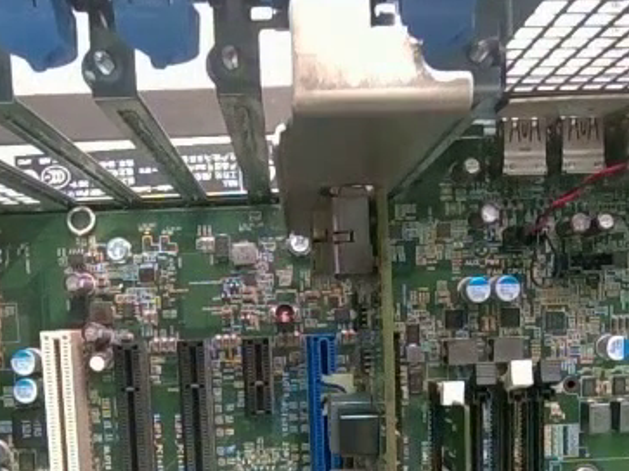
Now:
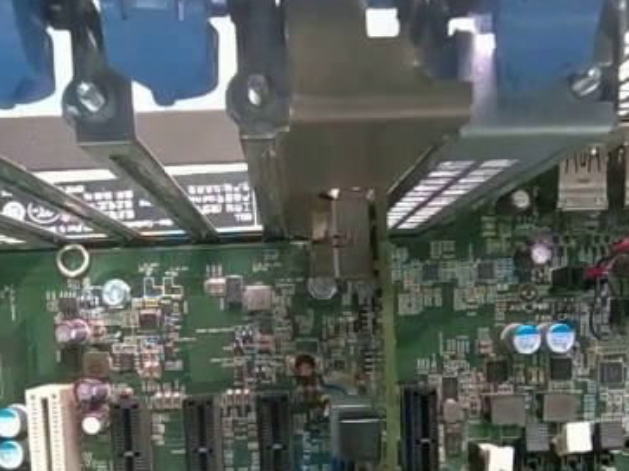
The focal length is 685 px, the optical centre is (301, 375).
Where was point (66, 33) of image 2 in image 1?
[85, 14]
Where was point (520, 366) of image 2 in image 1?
[474, 314]
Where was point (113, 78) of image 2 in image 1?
[120, 49]
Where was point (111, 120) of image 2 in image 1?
[119, 81]
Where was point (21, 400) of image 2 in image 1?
[36, 343]
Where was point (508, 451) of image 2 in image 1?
[460, 384]
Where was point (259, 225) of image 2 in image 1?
[244, 190]
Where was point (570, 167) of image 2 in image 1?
[514, 137]
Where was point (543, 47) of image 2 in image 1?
[438, 23]
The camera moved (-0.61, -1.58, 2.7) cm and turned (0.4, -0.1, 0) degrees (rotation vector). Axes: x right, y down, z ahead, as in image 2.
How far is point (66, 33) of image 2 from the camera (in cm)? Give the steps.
Match in image 1: (85, 14)
Lens distortion: small
Without the rotation = (85, 14) rotated by (-0.4, 0.1, 0) degrees = (87, 20)
Disparity in x = 87 - 66 = 21 px
Pixels from centre = 87 - 301 = -214 px
Depth = (focal length · move right - pixels from centre · move ahead) / disparity = (685 · (-0.61) - (-214) · 2.7) / 21 = (-417.85 - (-577.8)) / 21 = 159.95 / 21 = 7.6 cm
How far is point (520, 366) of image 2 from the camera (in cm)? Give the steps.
Match in image 1: (474, 314)
Lens distortion: small
Without the rotation = (474, 314) rotated by (-0.4, 0.1, 0) degrees = (475, 319)
Disparity in y = 319 - 366 = -47 px
Pixels from centre = 319 - 375 = -56 px
Depth = (focal length · move down - pixels from centre · move ahead) / disparity = (685 · (-1.58) - (-56) · 2.7) / (-47) = (-1082.3 - (-151.2)) / (-47) = -931.1 / (-47) = 19.8 cm
